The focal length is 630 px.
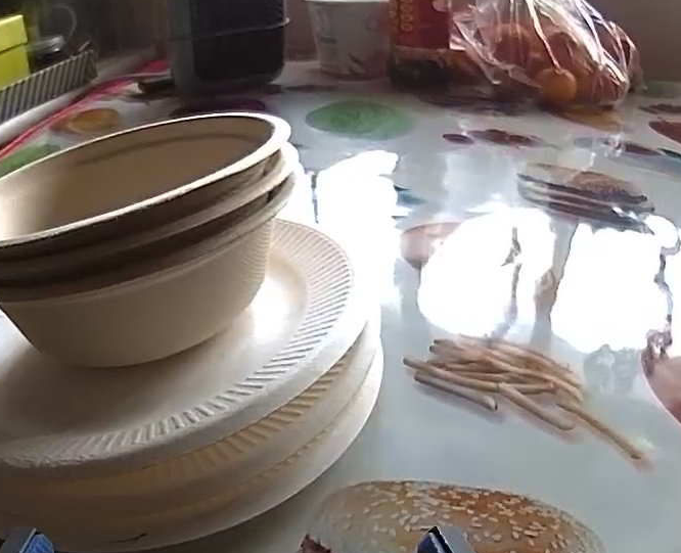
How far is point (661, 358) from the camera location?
241 mm

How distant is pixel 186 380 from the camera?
0.633 feet

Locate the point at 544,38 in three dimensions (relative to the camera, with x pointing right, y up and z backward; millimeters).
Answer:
(199, 228, -550)

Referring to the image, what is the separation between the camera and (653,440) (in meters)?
0.20

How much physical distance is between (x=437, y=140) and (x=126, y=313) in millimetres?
329

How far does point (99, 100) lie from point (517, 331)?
49.3 cm

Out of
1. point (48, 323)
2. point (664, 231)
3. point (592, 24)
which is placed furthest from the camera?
point (592, 24)

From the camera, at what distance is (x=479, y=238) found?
0.32 m

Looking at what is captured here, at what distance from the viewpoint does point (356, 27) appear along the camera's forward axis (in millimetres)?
598

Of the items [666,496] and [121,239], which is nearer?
[121,239]

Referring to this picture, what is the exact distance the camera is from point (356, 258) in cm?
23.6

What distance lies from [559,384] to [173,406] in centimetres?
14.1

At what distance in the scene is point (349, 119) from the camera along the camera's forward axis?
1.618 ft

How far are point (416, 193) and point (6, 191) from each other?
0.748ft

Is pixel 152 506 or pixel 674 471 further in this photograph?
pixel 674 471

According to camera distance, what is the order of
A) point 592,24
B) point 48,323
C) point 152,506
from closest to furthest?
point 152,506 < point 48,323 < point 592,24

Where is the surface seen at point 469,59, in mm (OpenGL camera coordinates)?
(132, 215, -592)

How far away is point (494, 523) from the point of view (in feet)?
0.56

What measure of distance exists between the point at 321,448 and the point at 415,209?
0.20 meters

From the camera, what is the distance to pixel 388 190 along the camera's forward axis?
0.37 meters

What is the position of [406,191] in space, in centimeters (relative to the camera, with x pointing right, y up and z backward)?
(4.0, 5.0, -37.1)

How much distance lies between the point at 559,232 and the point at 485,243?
5.1 centimetres
